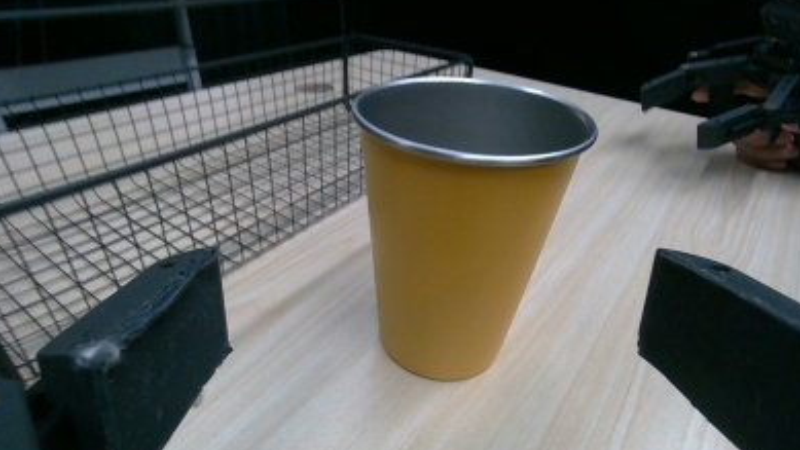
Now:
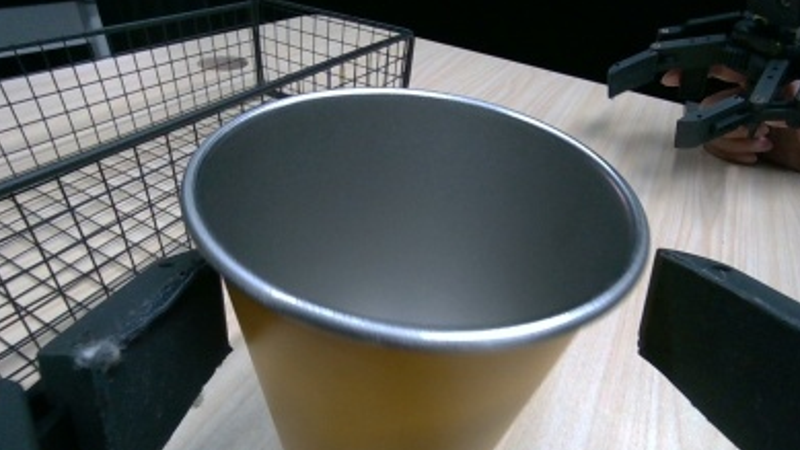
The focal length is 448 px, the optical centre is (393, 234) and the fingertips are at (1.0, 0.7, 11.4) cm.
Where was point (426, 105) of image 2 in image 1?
[473, 90]
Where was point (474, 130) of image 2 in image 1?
[508, 102]
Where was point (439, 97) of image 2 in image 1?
[486, 82]
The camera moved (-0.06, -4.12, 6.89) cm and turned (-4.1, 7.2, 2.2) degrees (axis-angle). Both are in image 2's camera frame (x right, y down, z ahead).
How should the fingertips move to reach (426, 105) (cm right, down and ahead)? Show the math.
Match in image 1: (473, 90)
Lens distortion: small
Without the rotation = (473, 90) rotated by (4.1, -7.2, -2.2) degrees = (411, 54)
Parallax in y = 54 - 105 = -51 px
Pixels from centre = 54 - 234 = -180 px
Depth = (focal length * move down - pixels from centre * move ahead) / parallax = (448 * (-4.12) - (-180) * 6.89) / (-51) = (-1845.76 - (-1240.2)) / (-51) = -605.56 / (-51) = 11.9 cm
Right of the camera = (x - centre x) * depth / focal length = (426 - 393) * 11.9 / 448 = 0.9 cm
Down from the camera = (y - centre y) * depth / focal length = (105 - 234) * 11.9 / 448 = -3.4 cm
From the fingertips = (right, down, depth) - fingertips = (0.9, -3.4, 11.9) - (1.0, 0.7, 11.4) = (-0.1, -4.1, 0.5) cm
Between the fingers? no
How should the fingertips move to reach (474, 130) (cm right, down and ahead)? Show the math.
Match in image 1: (508, 102)
Lens distortion: small
Without the rotation = (508, 102) rotated by (4.1, -7.2, -2.2) degrees = (446, 67)
Parallax in y = 67 - 130 = -63 px
Pixels from centre = 67 - 234 = -167 px
Depth = (focal length * move down - pixels from centre * move ahead) / parallax = (448 * (-4.12) - (-167) * 6.89) / (-63) = (-1845.76 - (-1150.63)) / (-63) = -695.13 / (-63) = 11.0 cm
Right of the camera = (x - centre x) * depth / focal length = (474 - 393) * 11.0 / 448 = 2.0 cm
Down from the camera = (y - centre y) * depth / focal length = (130 - 234) * 11.0 / 448 = -2.6 cm
From the fingertips = (right, down, depth) - fingertips = (2.0, -2.6, 11.0) - (1.0, 0.7, 11.4) = (1.0, -3.3, -0.4) cm
Between the fingers? no
